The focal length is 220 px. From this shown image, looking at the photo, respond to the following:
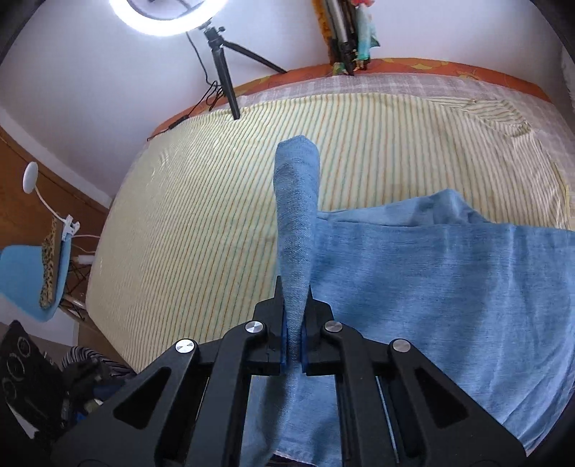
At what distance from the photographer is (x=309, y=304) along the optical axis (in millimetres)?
85

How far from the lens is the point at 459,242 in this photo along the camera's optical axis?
0.477ft

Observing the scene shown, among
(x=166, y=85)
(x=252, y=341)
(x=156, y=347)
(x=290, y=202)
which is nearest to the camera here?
(x=252, y=341)

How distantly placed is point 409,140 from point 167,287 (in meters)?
0.376

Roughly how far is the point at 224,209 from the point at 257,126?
15.9 cm

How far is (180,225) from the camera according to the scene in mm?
311

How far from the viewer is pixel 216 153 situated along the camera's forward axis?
1.158 feet

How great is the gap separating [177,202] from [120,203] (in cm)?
30.0

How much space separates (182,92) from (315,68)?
37.8cm

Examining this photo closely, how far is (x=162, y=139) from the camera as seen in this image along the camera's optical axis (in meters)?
0.505

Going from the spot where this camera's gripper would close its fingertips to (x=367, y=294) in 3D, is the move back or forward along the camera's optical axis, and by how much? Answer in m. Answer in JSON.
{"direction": "forward", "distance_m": 0.043}

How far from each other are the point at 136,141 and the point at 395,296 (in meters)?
0.985

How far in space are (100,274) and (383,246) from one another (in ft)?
1.952

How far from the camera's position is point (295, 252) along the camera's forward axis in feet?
0.301

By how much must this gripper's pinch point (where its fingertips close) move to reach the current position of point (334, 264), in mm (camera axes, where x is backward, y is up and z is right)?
(-65, 3, 40)

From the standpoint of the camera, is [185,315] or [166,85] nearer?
[185,315]

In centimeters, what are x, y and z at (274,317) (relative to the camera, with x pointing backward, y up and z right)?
(-8.0, -3.5, -0.5)

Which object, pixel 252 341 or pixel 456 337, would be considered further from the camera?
pixel 456 337

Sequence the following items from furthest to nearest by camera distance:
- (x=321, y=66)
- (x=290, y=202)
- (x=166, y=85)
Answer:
(x=166, y=85) > (x=321, y=66) > (x=290, y=202)

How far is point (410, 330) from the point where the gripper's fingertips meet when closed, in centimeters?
10.8

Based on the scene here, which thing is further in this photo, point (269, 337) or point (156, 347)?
point (156, 347)

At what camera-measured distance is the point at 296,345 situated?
0.260ft

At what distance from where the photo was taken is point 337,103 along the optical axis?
299 millimetres

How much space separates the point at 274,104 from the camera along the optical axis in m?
0.350

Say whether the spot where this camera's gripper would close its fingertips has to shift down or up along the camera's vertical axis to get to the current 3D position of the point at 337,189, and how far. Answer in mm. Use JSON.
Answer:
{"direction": "up", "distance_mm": 78}

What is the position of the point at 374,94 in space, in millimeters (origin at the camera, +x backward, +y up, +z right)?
(-271, 198, 129)

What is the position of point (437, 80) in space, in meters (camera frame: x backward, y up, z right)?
(-0.258, 0.258, 0.263)
